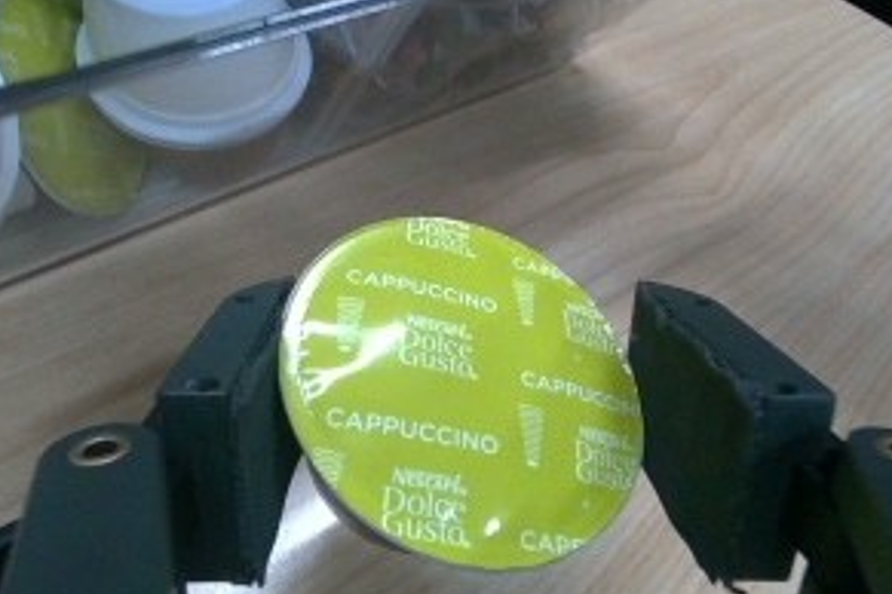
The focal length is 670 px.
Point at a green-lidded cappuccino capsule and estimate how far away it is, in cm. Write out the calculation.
Position in the image: (406, 329)
Edge pixels: (391, 221), (528, 565)
Apparent size = √((528 − 391)² + (565 − 221)²) = 370 px
Physical size ≈ 4.6 cm
Depth = focal length × physical size / apparent size = 670 × 4.6 / 370 = 8.3 cm
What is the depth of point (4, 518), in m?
0.134
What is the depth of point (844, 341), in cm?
19.7
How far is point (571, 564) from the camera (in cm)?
14.6
